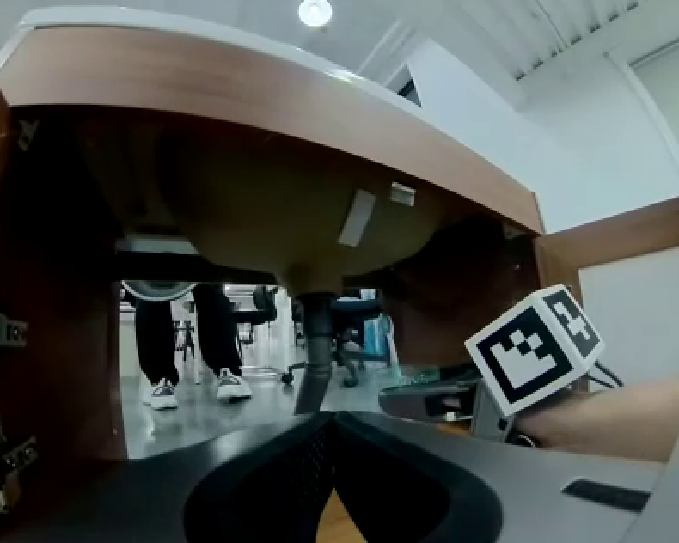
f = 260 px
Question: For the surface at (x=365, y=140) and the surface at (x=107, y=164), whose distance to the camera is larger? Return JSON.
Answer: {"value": "surface at (x=107, y=164)"}

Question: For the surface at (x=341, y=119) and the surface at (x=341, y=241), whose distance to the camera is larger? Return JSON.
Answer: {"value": "surface at (x=341, y=241)"}

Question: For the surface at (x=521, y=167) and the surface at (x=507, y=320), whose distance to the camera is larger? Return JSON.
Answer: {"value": "surface at (x=521, y=167)"}

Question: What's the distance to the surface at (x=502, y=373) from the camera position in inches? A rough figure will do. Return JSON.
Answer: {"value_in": 6}

